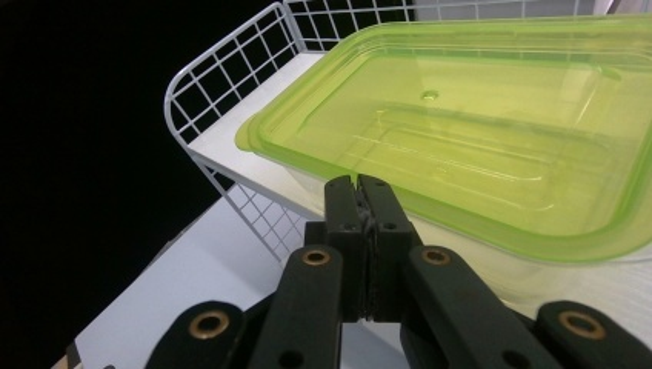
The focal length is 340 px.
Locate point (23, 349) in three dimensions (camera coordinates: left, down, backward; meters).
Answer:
(0.473, 0.260, -0.522)

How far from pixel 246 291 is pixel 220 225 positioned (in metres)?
0.139

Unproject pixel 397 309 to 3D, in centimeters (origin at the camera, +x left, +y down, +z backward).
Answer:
(-1.7, 3.0, -8.0)

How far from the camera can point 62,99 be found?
0.480 meters

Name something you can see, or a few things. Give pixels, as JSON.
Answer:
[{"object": "green tub", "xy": [492, 145]}]

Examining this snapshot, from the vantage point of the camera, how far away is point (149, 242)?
2.050 ft

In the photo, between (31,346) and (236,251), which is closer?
(236,251)

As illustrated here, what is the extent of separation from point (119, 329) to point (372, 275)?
0.494 metres

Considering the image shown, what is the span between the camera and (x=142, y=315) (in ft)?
1.462

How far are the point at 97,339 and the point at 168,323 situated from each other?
11.4 cm

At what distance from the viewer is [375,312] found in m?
0.081

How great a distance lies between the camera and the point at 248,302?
0.401 m

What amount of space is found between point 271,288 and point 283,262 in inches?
1.33

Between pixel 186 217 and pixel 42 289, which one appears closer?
pixel 42 289

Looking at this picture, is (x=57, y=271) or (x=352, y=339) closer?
(x=352, y=339)

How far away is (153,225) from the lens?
0.622m

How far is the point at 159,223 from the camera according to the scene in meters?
0.629

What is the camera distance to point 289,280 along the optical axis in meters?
0.064
